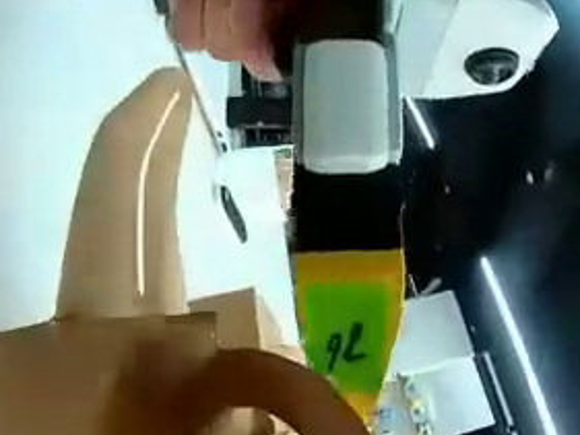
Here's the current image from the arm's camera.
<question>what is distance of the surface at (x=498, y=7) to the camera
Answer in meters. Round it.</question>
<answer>About 0.12 meters</answer>
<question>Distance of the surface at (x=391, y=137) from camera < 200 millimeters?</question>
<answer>Yes</answer>
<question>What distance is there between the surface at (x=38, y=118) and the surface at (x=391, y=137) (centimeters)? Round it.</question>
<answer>About 20 centimeters</answer>
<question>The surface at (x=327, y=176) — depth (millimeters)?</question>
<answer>About 107 millimeters</answer>
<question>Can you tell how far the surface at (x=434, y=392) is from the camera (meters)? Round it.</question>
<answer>About 3.75 meters</answer>
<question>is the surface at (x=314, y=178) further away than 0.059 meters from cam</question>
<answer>Yes</answer>
